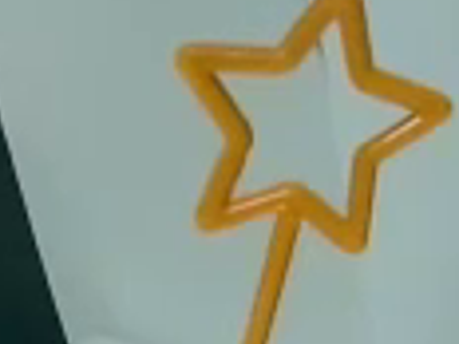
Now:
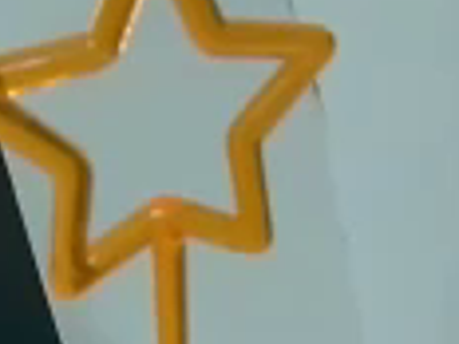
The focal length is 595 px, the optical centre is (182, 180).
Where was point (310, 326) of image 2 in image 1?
[311, 288]
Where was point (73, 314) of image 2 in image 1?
[72, 287]
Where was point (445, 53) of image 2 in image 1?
[448, 7]
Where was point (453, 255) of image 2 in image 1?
[455, 212]
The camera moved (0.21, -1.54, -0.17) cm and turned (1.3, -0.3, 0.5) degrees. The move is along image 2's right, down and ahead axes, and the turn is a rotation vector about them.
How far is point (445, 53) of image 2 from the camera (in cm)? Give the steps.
In image 1: (448, 7)
Lens distortion: too large to triangulate
Depth by eye: about 24.2 cm
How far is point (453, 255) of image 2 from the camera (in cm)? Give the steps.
In image 1: (455, 212)
Lens distortion: too large to triangulate
Depth by eye: about 26.7 cm
